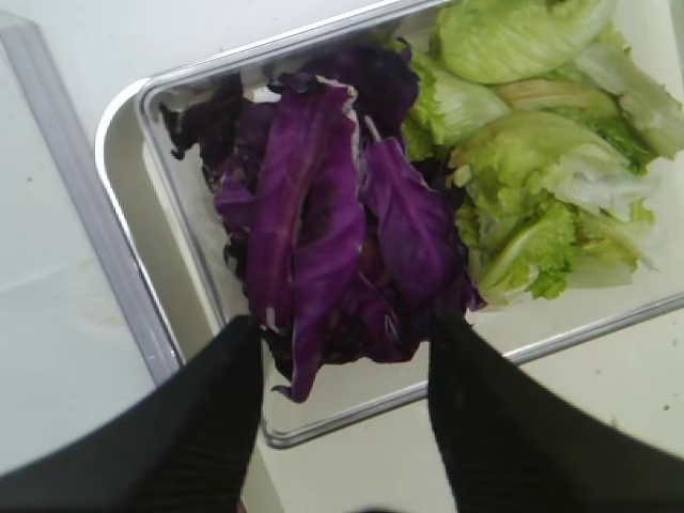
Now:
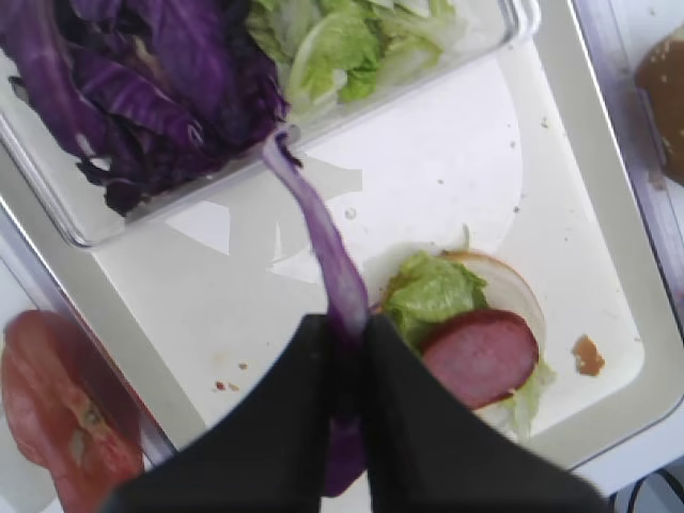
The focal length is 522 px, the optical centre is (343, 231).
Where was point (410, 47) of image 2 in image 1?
[605, 249]
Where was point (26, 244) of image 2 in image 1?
hidden
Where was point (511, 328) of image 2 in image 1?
out of view
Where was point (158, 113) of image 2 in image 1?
[354, 294]
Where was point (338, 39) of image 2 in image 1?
[545, 243]
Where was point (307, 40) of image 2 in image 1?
[517, 241]
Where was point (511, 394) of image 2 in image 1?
out of view
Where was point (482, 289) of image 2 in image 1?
hidden
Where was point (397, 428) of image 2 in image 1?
on the gripper
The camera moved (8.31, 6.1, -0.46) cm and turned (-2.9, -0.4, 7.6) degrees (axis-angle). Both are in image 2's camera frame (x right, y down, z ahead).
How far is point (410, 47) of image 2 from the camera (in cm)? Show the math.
In image 1: (605, 249)
Lens distortion: small
Corrected for the turn = (605, 249) rotated by (2.9, 0.4, -7.6) degrees = (608, 187)
Shift in x = 608 - 410 = 198 px
Pixels from centre = 608 - 343 = 265 px
Depth = (focal length × move right - pixels from centre × move ahead) / shift = (522 × 8.31 - 265 × (-0.46)) / 198 = (4337.82 - (-121.9)) / 198 = 4459.72 / 198 = 22.5 cm
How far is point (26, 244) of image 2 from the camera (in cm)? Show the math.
In image 1: hidden, so can't triangulate
Estimated depth ≈ 24.1 cm
